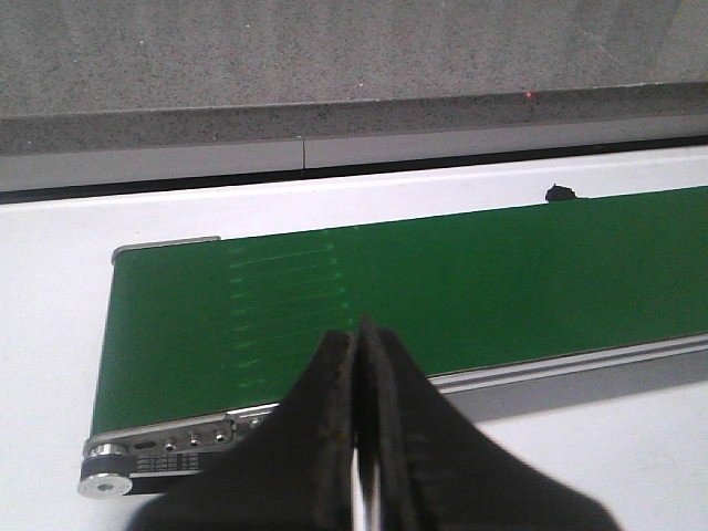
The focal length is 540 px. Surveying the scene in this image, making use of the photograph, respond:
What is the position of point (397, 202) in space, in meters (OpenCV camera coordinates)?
(0.045, -0.040, 0.574)

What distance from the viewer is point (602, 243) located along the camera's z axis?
1.435ft

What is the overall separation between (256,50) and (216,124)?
4.66 inches

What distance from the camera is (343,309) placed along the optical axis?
14.99 inches

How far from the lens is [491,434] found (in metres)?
0.387

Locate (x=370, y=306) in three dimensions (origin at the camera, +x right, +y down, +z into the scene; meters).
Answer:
(0.011, 0.047, 0.383)

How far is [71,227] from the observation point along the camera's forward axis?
0.523 meters

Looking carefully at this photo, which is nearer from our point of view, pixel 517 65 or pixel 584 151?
pixel 517 65

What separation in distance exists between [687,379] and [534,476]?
0.443 m

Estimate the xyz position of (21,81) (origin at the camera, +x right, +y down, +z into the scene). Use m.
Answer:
(-0.325, -0.156, 0.534)

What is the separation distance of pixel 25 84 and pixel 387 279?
1.335ft

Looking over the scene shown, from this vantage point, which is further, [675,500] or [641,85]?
[641,85]

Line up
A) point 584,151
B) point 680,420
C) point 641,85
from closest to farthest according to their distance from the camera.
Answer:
1. point 680,420
2. point 641,85
3. point 584,151

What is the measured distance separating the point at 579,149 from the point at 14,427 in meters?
0.628

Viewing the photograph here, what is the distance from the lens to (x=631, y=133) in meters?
0.660

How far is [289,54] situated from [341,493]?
0.594 metres

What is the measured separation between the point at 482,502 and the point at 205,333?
323 mm

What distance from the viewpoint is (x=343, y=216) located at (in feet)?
1.819

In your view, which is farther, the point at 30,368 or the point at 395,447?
the point at 30,368

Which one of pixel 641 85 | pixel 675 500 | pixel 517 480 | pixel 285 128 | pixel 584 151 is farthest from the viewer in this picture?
pixel 584 151

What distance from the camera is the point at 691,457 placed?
1.250 feet

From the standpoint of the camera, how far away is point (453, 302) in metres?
0.388

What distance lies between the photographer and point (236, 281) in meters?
0.394
